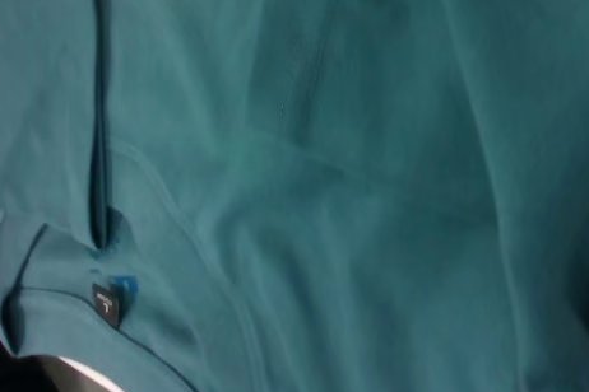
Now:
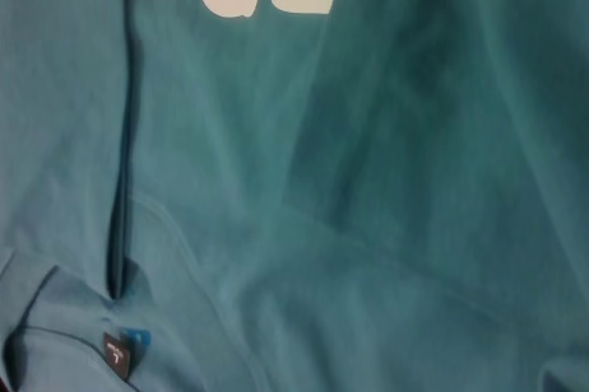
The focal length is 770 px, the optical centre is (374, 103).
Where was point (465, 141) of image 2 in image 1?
[418, 44]
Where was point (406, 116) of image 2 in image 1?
[358, 24]
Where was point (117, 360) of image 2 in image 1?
[107, 310]
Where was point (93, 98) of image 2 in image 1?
[66, 50]
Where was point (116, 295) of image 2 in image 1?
[102, 245]
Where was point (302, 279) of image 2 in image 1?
[274, 205]
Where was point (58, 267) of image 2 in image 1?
[46, 225]
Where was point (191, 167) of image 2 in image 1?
[163, 107]
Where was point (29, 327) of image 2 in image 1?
[24, 288]
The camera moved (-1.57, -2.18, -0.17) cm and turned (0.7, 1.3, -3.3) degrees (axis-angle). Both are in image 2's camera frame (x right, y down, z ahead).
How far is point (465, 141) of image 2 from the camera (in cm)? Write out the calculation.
Same point in image 1: (418, 44)
Lens distortion: small
Without the rotation = (418, 44) rotated by (-0.7, -1.3, 3.3) degrees = (404, 56)
Disparity in y = 56 - 141 = -85 px
Pixels from centre = 56 - 103 = -47 px
Depth = (focal length * move down - pixels from centre * move ahead) / disparity = (770 * (-2.18) - (-47) * (-0.17)) / (-85) = (-1678.6 - 7.99) / (-85) = -1686.59 / (-85) = 19.8 cm
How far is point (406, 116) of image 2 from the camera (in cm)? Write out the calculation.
Same point in image 1: (358, 24)
Lens distortion: small
Without the rotation = (358, 24) rotated by (-0.7, -1.3, 3.3) degrees = (345, 32)
Disparity in y = 32 - 116 = -84 px
Pixels from centre = 32 - 103 = -71 px
Depth = (focal length * move down - pixels from centre * move ahead) / disparity = (770 * (-2.18) - (-71) * (-0.17)) / (-84) = (-1678.6 - 12.07) / (-84) = -1690.67 / (-84) = 20.1 cm
